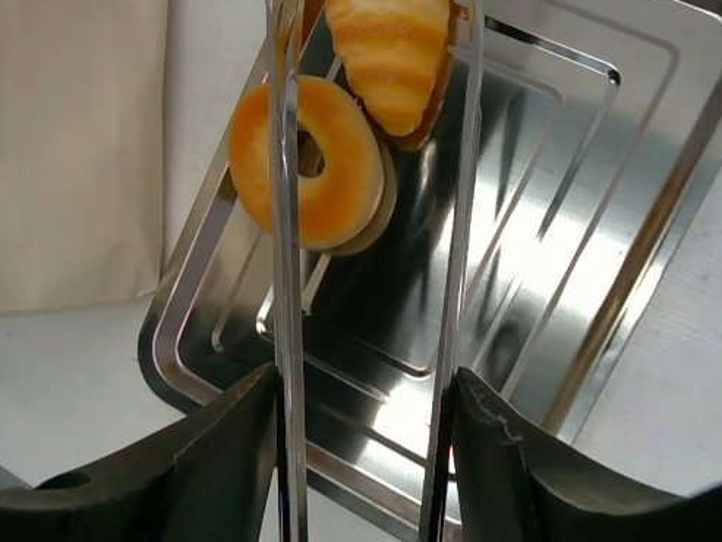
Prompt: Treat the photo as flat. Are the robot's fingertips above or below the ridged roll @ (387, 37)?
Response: below

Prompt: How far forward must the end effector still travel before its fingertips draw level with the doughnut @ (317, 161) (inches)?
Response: 7.2

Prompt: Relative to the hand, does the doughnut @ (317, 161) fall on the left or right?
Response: left

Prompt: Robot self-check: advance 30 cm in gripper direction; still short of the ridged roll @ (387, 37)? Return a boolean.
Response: false

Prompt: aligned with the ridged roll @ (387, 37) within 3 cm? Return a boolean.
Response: true

